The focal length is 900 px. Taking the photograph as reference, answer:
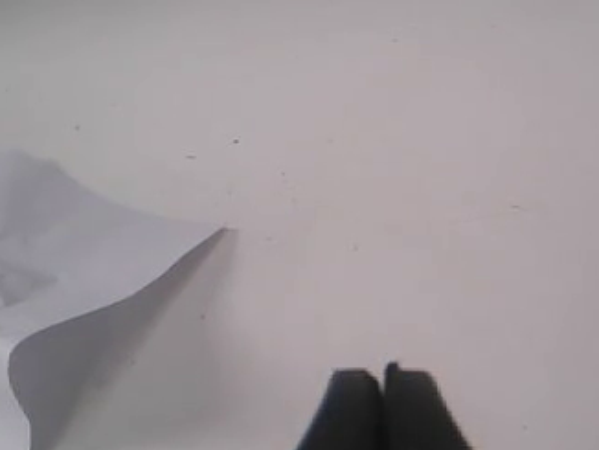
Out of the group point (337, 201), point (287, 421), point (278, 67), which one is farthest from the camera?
point (278, 67)

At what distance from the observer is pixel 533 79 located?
1.293 ft

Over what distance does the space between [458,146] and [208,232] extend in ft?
0.35

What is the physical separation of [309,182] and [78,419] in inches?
4.93

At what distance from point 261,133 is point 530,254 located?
5.05 inches

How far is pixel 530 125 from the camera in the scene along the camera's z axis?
37.1 cm

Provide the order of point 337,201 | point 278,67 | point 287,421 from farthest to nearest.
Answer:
1. point 278,67
2. point 337,201
3. point 287,421

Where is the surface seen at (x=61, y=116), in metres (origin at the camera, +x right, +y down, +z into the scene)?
(-0.104, -0.048, 0.406)

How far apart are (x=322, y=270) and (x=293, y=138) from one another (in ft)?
0.25

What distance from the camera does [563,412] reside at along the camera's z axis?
0.27 m

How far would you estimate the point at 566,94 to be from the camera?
384mm

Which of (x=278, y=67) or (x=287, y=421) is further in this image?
(x=278, y=67)

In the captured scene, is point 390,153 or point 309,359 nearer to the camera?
point 309,359

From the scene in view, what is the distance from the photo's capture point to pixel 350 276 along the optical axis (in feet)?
1.05

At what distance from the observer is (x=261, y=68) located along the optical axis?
420 mm

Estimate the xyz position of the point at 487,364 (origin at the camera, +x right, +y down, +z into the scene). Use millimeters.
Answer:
(60, 45, 287)

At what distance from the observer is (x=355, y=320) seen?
30.6 centimetres

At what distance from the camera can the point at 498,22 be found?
0.43 metres

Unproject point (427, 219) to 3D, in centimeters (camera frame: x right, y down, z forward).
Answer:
(4.8, -0.2, 33.7)

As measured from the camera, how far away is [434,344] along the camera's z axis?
0.967 feet

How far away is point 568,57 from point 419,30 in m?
0.07

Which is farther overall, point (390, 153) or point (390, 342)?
point (390, 153)

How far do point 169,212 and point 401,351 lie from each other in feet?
0.37
